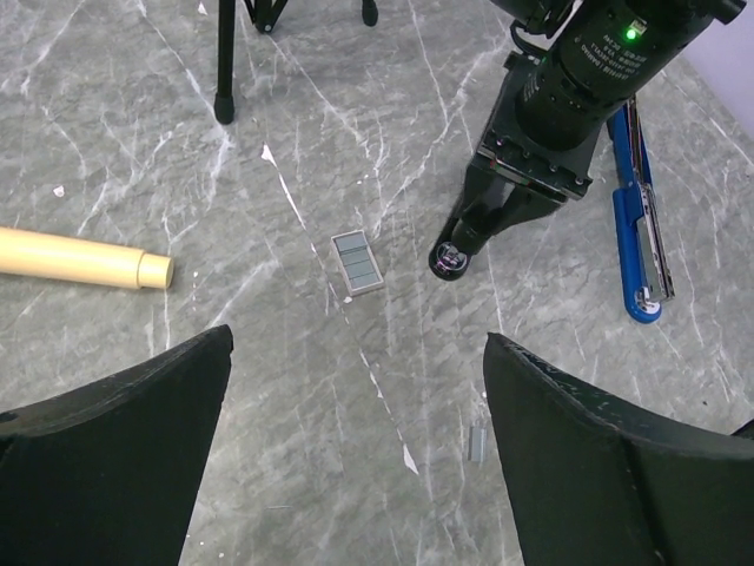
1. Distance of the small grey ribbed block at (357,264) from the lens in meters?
0.409 metres.
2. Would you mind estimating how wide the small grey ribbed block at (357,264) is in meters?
0.032 metres.
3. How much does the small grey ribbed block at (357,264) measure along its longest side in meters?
0.055 metres.
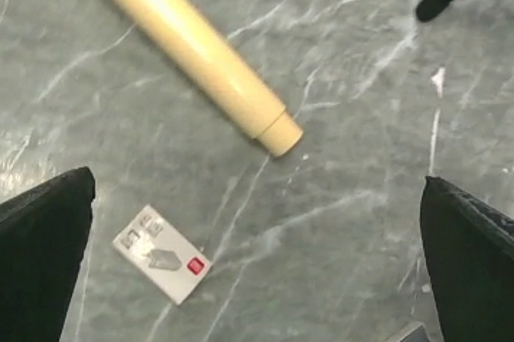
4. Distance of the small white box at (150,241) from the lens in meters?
0.331 metres.
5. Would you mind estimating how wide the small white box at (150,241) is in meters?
0.030 metres.
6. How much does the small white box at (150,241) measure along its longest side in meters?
0.053 metres.
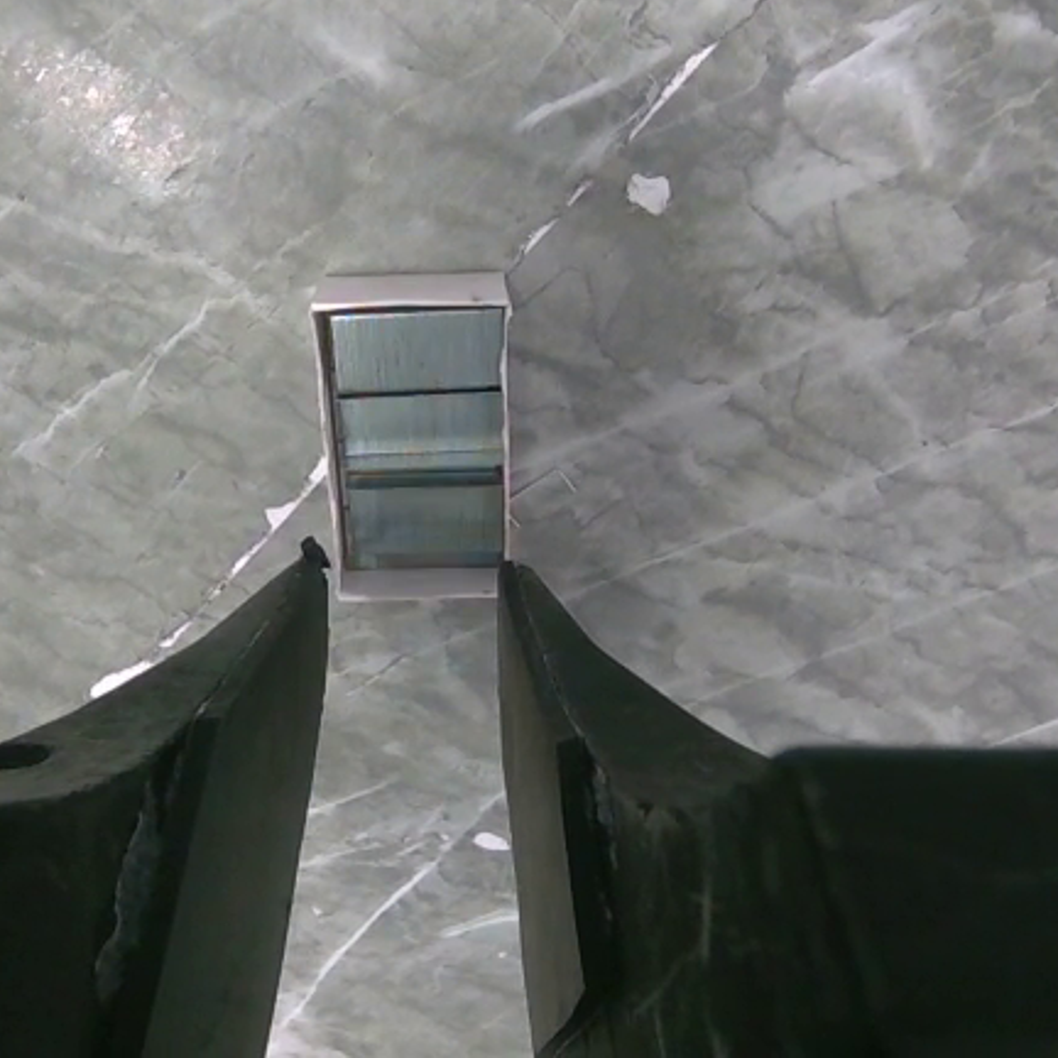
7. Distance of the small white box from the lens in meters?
0.145 metres.
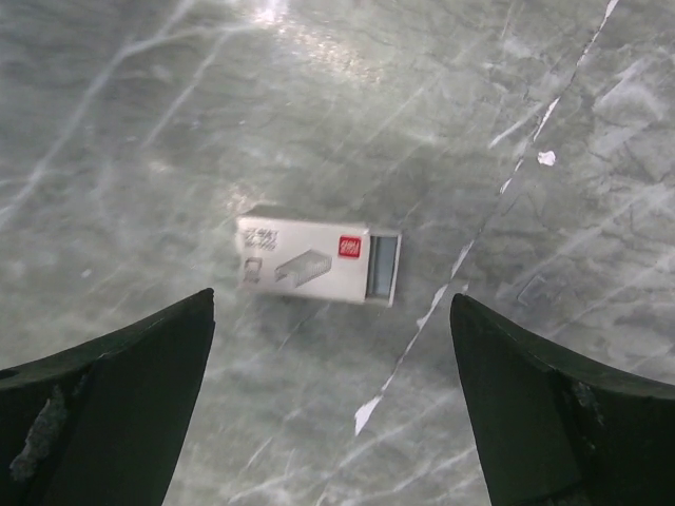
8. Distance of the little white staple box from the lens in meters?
0.166 metres.
